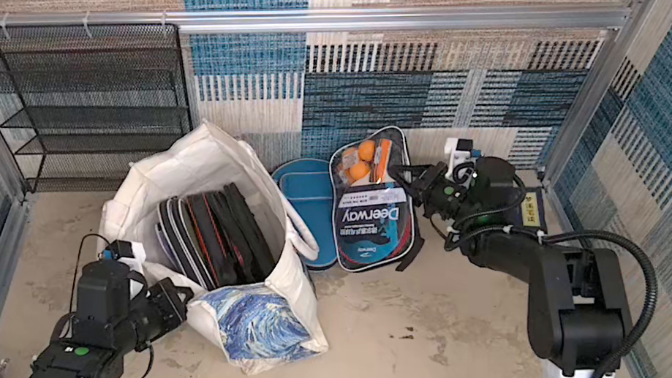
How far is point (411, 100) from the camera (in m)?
1.126
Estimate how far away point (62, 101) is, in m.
1.108
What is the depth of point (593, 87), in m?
1.066
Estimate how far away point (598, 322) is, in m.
0.615
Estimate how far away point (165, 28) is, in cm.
94.4
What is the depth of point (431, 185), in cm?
94.1
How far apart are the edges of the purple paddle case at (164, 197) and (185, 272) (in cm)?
14.3
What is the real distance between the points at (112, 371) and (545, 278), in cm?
50.3
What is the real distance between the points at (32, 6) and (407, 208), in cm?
73.2
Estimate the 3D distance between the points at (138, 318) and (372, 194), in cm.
50.9
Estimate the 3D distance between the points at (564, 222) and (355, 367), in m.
0.615
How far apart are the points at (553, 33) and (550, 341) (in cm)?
65.6
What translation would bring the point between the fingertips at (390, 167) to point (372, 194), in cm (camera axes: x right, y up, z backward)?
-3.3, -5.0, -0.3
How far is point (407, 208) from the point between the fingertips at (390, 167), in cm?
9.4
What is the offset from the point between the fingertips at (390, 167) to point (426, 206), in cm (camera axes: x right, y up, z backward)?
5.1, -7.5, 5.2
